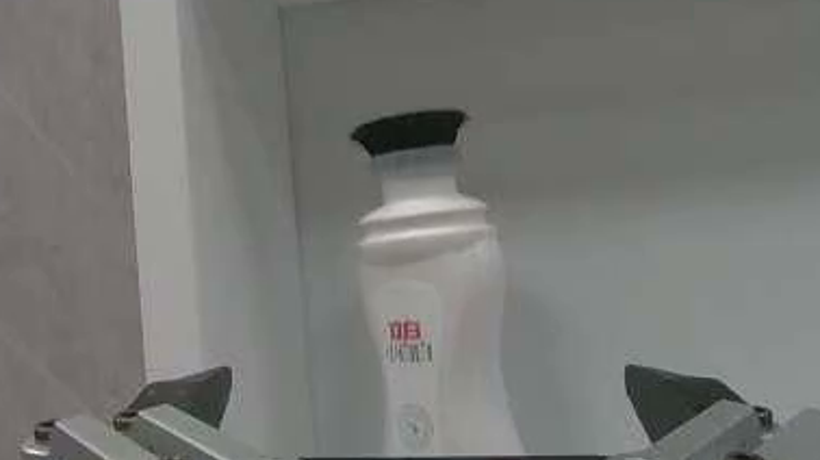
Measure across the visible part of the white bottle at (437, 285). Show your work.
True span ≈ 4.1 cm
Edge pixels: (360, 294), (505, 278)
Span in pixels = √((505 − 360)² + (294 − 278)²) = 146 px
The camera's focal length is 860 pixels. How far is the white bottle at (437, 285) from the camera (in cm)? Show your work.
Depth = focal length × true span / span in pixels = 860 × 4.1 / 146 = 24.2 cm
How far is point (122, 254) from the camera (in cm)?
34.2
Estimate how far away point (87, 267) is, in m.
0.345
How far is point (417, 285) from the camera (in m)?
0.233
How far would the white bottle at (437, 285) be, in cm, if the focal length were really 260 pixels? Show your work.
Depth = focal length × true span / span in pixels = 260 × 4.1 / 146 = 7.3 cm
